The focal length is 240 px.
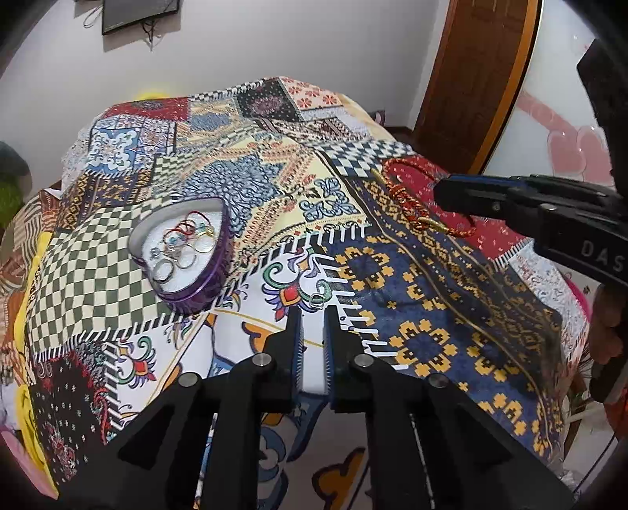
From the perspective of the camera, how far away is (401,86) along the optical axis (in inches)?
60.20

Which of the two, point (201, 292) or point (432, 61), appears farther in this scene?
point (432, 61)

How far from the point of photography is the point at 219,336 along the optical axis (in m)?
0.146

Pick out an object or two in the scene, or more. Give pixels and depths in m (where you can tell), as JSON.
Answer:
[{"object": "purple heart-shaped tin", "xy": [183, 252], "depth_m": 0.175}, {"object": "bracelet", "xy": [411, 203]}, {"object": "small ring", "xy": [318, 300]}]

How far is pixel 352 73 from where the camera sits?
4.247ft

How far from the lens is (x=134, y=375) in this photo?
12.6 cm

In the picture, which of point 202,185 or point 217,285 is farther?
point 202,185

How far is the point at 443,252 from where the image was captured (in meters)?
0.191

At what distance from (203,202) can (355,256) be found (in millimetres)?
140

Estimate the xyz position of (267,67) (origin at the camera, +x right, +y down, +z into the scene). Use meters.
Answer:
(-0.262, -1.044, 1.047)

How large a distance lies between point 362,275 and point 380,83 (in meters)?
1.878

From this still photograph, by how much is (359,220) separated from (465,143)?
70.37 inches

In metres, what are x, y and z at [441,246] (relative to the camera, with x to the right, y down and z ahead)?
(0.115, -0.006, 0.197)

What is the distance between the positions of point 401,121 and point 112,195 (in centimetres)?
222.3

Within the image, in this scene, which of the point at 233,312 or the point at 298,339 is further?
the point at 233,312

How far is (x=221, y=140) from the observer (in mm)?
333

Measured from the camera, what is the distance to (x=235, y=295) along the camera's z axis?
16.6cm

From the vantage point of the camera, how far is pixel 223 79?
38.70 inches
